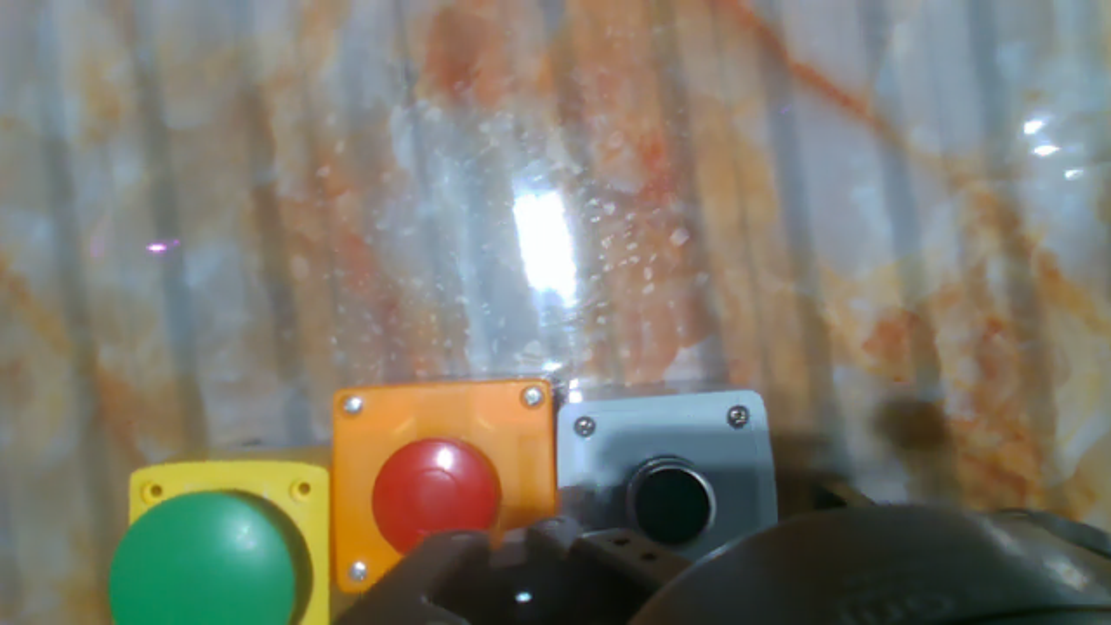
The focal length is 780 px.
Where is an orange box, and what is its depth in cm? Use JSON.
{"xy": [445, 443], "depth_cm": 26.3}
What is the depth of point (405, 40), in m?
0.348
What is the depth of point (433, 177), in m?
0.346
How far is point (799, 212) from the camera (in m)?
0.343
